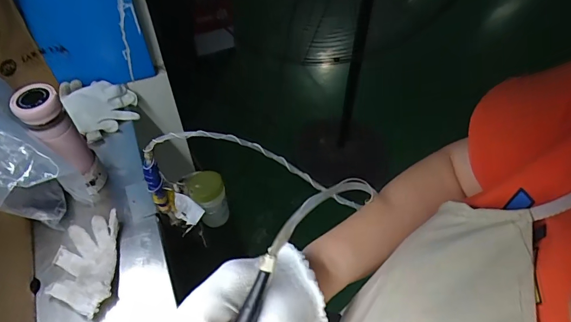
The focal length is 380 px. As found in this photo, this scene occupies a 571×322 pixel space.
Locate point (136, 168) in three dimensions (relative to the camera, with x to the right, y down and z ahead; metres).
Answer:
(-0.333, 0.016, 0.838)

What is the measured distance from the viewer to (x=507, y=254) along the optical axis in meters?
0.20

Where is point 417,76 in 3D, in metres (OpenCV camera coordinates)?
(0.524, -0.335, 1.510)

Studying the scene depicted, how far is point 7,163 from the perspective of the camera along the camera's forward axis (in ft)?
1.87

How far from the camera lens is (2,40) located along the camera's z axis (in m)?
0.71

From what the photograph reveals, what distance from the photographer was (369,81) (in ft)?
4.77

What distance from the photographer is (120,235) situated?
0.71 metres

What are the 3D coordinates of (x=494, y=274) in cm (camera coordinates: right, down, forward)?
(10.6, 5.8, 19.7)

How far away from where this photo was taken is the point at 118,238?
2.276 ft

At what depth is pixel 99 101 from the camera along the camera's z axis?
84.5 cm

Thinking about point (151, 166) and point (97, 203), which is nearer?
point (151, 166)

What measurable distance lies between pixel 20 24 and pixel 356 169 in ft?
4.86

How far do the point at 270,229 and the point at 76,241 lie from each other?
870mm

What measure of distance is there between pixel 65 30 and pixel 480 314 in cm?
99.8

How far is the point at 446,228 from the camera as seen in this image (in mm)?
240

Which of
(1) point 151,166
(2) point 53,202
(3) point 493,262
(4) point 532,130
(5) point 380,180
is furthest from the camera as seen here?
(5) point 380,180

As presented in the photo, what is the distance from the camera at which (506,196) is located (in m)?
0.22

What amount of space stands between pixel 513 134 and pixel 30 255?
2.420 ft

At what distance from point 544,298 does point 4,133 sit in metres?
0.70

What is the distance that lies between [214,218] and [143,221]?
180 millimetres

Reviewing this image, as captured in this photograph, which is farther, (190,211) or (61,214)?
(190,211)

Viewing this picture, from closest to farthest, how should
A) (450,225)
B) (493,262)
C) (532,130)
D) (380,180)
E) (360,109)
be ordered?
(493,262), (450,225), (532,130), (360,109), (380,180)

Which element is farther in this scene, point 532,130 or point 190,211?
point 190,211
